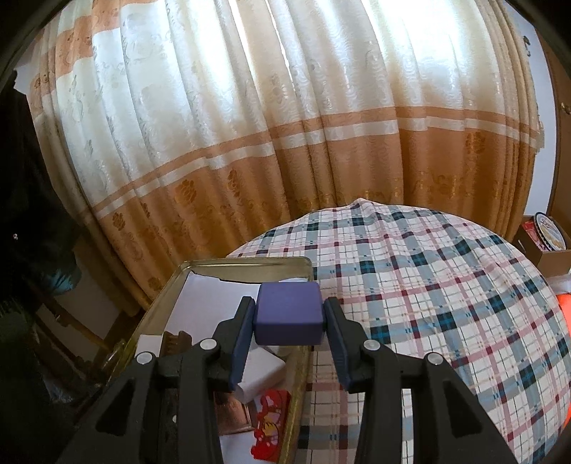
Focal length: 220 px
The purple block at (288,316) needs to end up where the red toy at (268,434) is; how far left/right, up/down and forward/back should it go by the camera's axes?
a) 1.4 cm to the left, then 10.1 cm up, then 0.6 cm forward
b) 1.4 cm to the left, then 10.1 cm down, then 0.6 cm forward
b)

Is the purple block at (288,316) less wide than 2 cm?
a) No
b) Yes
a)

